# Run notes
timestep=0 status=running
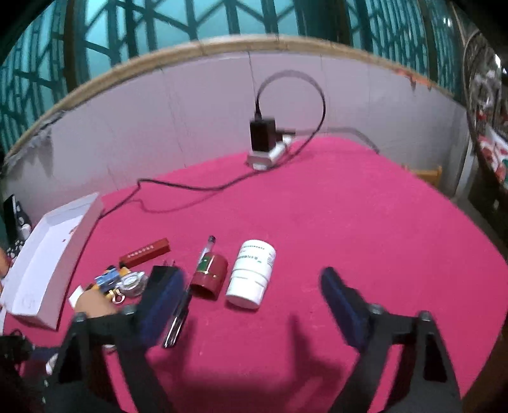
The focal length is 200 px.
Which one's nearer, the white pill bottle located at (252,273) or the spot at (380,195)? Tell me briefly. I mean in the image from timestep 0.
the white pill bottle located at (252,273)
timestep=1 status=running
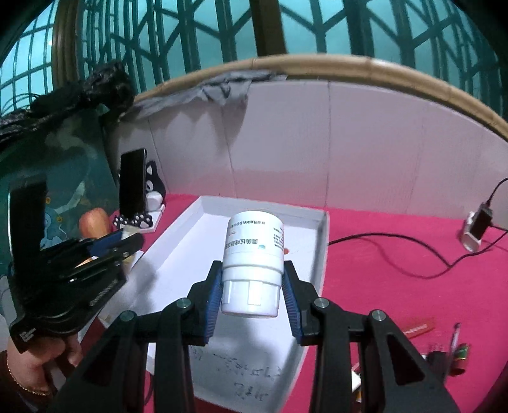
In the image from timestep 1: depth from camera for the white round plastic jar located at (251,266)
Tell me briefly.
Close to 10.0 centimeters.
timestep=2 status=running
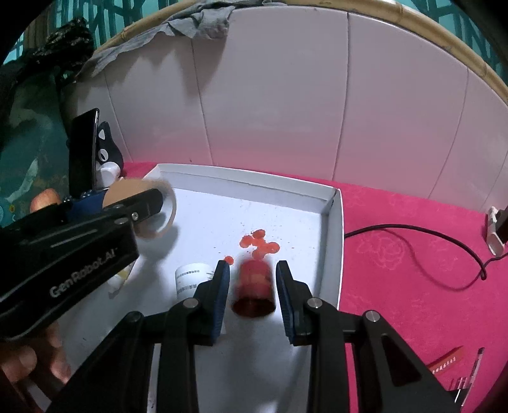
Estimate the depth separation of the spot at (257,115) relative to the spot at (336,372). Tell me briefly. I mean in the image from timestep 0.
by 22.6 centimeters
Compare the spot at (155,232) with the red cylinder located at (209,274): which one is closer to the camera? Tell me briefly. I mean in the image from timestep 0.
The red cylinder located at (209,274) is in front.
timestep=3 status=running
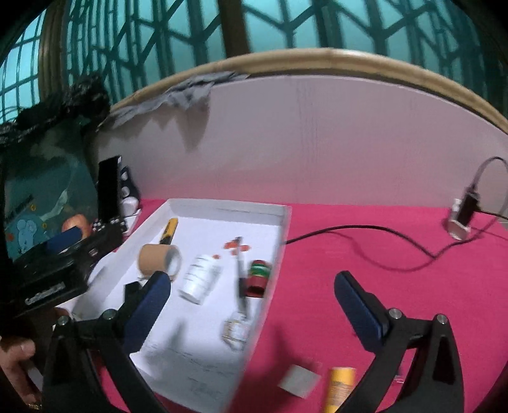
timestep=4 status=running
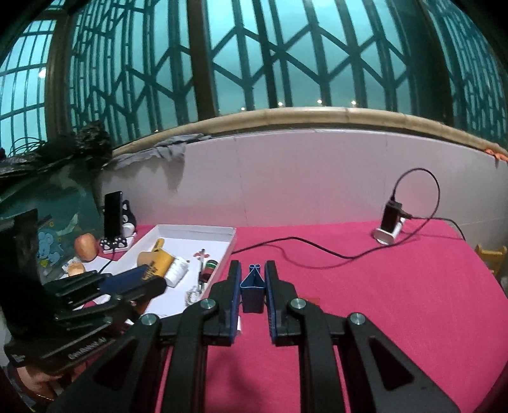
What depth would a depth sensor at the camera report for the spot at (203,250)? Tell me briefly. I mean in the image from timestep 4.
Roughly 45.2 centimeters.
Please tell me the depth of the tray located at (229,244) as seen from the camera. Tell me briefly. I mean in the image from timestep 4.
Estimated at 41.7 centimeters.
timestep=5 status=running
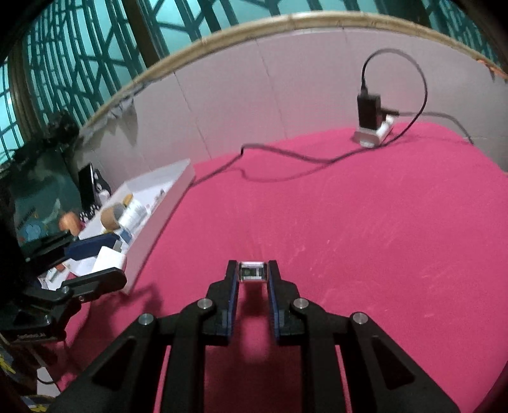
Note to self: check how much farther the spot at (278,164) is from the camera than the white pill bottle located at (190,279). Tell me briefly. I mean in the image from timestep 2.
Approximately 14.9 centimeters.
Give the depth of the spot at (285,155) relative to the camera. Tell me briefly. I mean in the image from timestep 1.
Maybe 35.3 centimeters.
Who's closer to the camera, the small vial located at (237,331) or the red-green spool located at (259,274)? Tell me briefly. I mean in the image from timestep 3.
It looks like the small vial is nearer.
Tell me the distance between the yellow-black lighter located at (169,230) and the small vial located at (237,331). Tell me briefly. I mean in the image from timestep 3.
Close to 23.3 centimeters.
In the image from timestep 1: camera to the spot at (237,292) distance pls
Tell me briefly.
The camera is 9.5 centimeters from the spot at (237,292).
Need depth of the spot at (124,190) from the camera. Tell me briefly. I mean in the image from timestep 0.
Approximately 41.1 centimeters.
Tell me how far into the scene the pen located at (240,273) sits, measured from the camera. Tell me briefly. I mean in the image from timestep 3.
Maybe 25.8 centimeters.
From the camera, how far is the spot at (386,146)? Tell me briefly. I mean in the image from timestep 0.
Approximately 59.2 centimeters.
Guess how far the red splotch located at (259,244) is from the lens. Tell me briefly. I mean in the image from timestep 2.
The camera is 20.3 centimeters from the red splotch located at (259,244).
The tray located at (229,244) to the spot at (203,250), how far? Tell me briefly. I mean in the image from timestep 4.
It's about 8.1 centimeters.
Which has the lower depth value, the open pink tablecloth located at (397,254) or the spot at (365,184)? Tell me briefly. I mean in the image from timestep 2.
The open pink tablecloth located at (397,254) is nearer the lens.
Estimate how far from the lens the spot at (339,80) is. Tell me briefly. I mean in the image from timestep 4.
Somewhere near 51.7 centimeters.
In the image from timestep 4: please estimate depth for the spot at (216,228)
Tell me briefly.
I'd estimate 48.3 centimeters.
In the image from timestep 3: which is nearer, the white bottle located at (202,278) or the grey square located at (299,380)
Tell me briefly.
The grey square is in front.
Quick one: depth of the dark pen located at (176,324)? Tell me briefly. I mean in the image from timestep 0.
The camera is 15.4 centimeters from the dark pen located at (176,324).
